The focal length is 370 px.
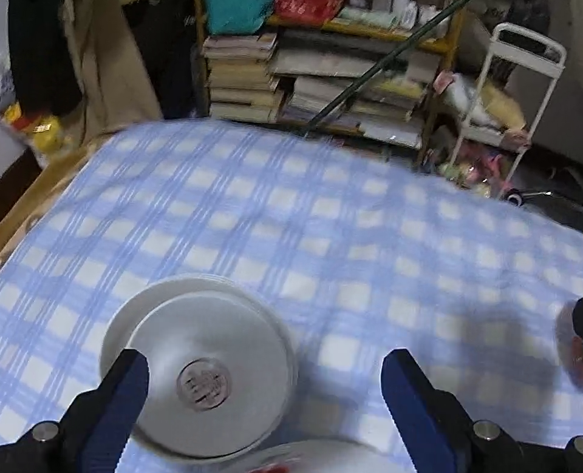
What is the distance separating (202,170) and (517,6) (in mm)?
741

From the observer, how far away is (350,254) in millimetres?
372

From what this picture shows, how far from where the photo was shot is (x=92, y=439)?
0.064m

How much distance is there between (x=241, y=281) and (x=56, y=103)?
865mm

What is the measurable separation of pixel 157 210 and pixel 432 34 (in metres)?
0.858

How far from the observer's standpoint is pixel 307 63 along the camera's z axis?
3.198ft

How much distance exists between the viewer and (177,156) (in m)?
0.464

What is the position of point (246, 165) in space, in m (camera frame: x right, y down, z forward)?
(-0.054, -0.087, 0.453)

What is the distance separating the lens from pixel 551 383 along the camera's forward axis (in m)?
0.291

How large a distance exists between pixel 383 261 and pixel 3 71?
1078mm

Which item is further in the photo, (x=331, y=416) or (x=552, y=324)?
(x=552, y=324)

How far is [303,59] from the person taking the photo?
980 millimetres

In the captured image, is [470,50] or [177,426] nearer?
[177,426]

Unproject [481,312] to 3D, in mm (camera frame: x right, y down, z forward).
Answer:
(195, 75, 342)

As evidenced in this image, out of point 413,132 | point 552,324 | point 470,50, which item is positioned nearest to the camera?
point 552,324

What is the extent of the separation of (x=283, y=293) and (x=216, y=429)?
142mm

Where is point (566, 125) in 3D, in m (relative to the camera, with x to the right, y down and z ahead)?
(1.056, -0.436, 1.100)

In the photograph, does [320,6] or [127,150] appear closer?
[127,150]

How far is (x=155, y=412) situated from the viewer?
9.37 inches

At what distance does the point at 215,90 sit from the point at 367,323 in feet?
3.036

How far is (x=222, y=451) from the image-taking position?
21.2 cm

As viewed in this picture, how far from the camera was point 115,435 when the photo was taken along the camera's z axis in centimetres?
7.6

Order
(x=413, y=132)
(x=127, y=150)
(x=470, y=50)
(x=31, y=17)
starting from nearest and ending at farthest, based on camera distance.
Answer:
1. (x=127, y=150)
2. (x=31, y=17)
3. (x=470, y=50)
4. (x=413, y=132)
